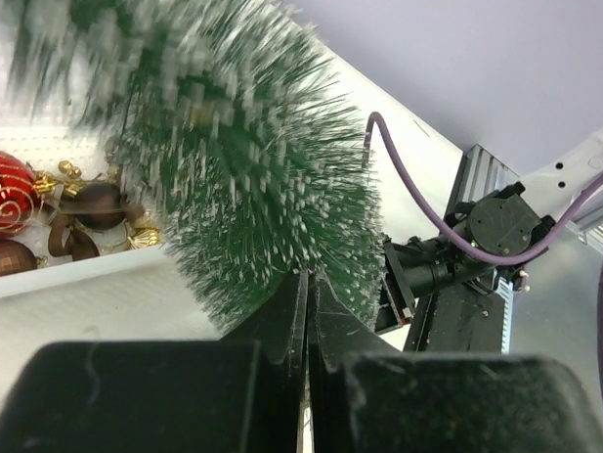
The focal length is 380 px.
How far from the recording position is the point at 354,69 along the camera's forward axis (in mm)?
806

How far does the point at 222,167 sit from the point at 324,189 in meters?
0.04

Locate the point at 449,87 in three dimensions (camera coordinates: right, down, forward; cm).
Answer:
(31.2, -29.3, 80.0)

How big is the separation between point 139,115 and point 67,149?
0.34m

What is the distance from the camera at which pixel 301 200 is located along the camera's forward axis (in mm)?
149

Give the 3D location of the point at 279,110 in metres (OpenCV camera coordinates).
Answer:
(-0.008, -0.043, 0.141)

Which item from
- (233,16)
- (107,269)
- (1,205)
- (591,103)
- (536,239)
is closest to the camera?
(233,16)

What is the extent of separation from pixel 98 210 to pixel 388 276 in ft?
0.93

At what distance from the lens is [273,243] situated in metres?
0.15

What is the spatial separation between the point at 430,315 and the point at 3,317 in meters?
0.47

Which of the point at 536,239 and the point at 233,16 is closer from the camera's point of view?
the point at 233,16

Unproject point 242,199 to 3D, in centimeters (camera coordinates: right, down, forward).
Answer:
(-2.3, -1.1, 15.3)

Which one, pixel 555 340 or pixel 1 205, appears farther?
pixel 555 340

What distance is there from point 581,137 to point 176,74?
879 millimetres

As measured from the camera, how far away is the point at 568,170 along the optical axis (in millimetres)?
372

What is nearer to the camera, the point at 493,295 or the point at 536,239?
the point at 536,239

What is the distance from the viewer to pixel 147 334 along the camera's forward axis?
35.6 centimetres

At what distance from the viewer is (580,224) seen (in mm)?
838

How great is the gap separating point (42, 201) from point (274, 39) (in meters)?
0.31

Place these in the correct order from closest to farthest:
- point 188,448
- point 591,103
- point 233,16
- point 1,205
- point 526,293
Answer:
point 188,448 → point 233,16 → point 1,205 → point 526,293 → point 591,103

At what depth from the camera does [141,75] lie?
12.7cm

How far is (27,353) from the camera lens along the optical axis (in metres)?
0.31

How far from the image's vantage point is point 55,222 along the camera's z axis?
349 mm
